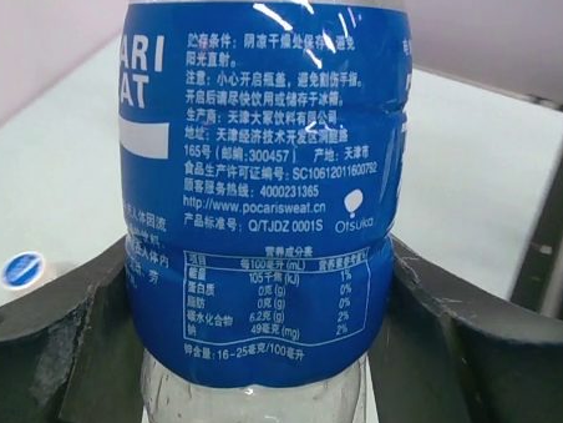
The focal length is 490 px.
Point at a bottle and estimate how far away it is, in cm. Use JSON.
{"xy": [267, 55], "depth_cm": 8.1}
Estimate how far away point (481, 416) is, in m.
0.07
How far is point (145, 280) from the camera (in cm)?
9.6
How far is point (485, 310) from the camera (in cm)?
8.2
